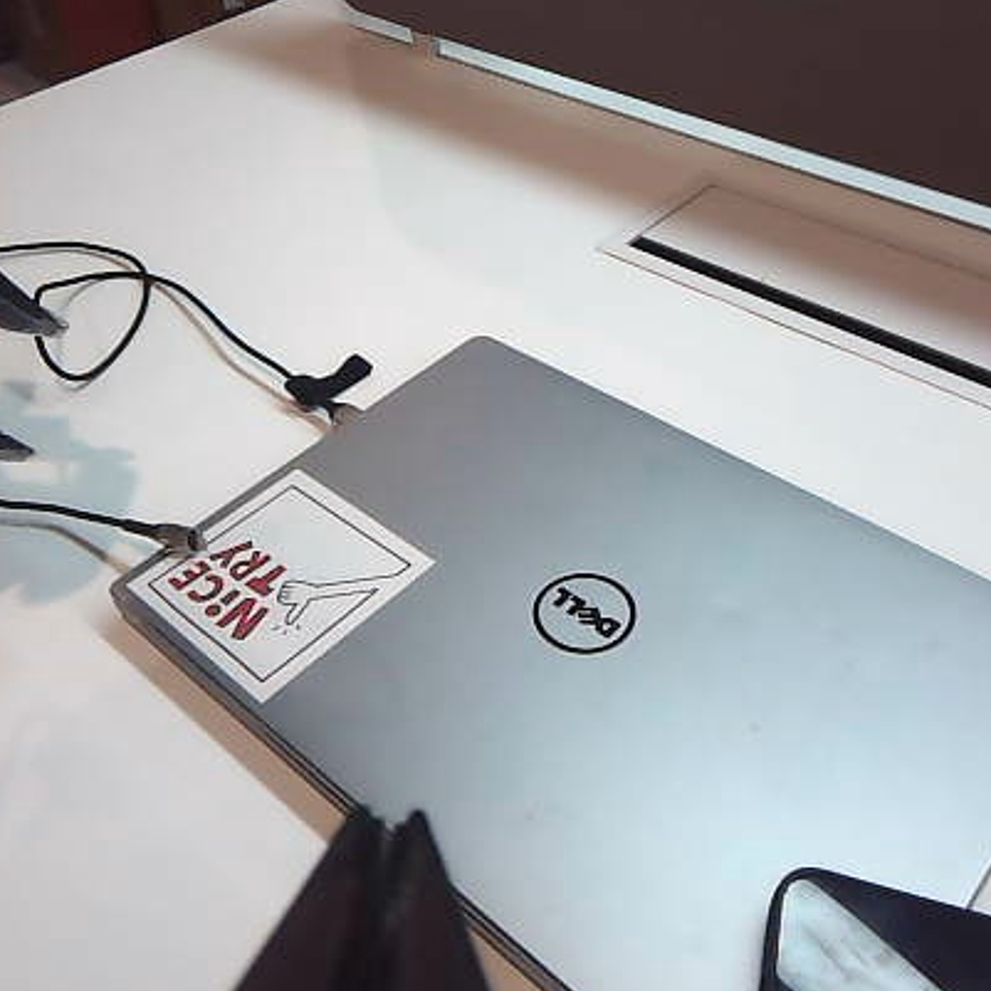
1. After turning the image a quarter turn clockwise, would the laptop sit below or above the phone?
Above
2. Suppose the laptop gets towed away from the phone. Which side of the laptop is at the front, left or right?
Left
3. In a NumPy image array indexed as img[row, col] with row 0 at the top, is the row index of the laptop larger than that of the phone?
No
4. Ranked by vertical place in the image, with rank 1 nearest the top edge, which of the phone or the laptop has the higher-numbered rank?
The phone
